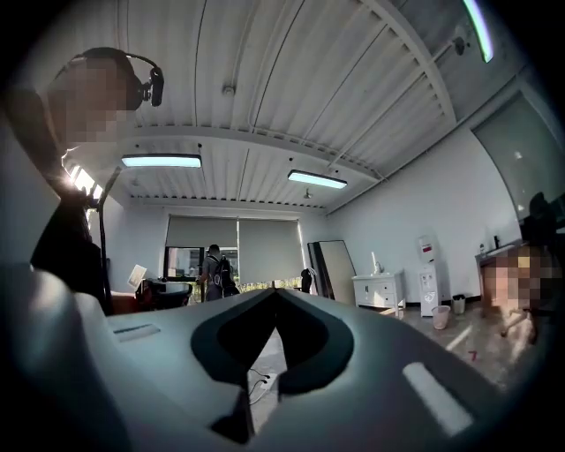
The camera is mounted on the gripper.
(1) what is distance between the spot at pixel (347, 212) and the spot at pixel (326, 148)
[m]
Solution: 2.33 m.
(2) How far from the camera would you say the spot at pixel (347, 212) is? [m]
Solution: 3.70 m.
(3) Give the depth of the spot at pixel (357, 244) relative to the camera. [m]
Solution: 3.32 m.
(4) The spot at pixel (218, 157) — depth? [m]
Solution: 1.97 m.
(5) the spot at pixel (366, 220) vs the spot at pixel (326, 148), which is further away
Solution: The spot at pixel (366, 220).
